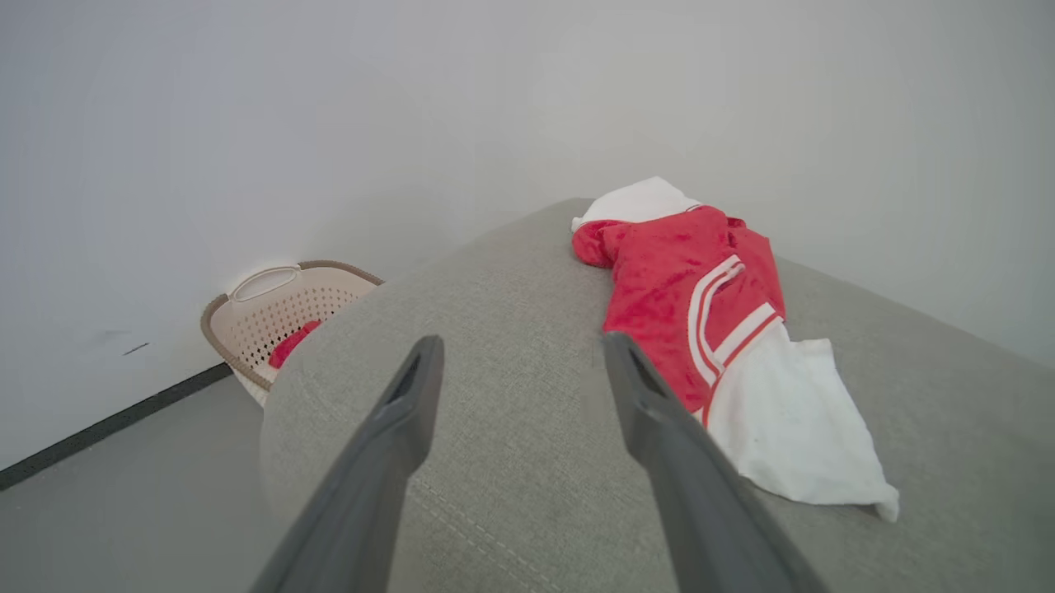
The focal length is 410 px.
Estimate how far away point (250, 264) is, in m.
0.75
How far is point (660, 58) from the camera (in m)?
0.61
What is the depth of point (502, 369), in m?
0.28
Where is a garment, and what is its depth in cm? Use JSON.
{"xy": [697, 299], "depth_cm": 32.1}
